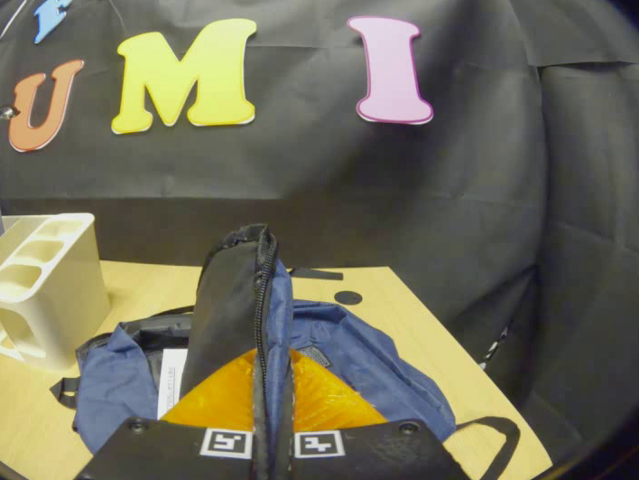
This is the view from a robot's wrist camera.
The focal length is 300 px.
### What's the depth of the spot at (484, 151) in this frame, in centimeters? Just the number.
57.8

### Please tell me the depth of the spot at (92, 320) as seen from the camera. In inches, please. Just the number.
13.6

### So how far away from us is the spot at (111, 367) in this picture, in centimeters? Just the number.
26.6

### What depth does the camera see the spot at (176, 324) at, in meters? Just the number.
0.353

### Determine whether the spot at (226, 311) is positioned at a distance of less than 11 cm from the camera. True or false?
false

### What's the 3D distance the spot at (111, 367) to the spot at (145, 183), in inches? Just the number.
19.1

